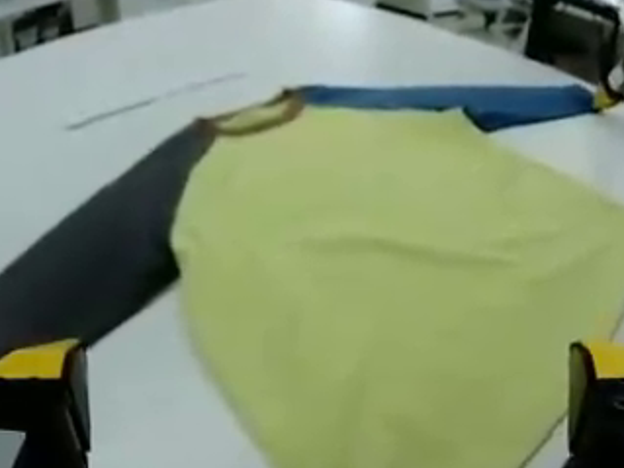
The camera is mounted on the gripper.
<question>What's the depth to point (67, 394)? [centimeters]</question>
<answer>I'd estimate 7.9 cm.</answer>
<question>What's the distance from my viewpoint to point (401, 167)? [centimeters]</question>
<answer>37.3 cm.</answer>
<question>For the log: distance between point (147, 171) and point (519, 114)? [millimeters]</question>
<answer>That's roughly 432 mm.</answer>
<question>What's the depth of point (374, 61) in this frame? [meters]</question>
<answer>It's 0.602 m away.</answer>
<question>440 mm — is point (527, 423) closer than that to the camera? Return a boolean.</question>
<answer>true</answer>
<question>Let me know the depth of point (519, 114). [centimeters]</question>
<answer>Roughly 45.3 cm from the viewpoint.</answer>
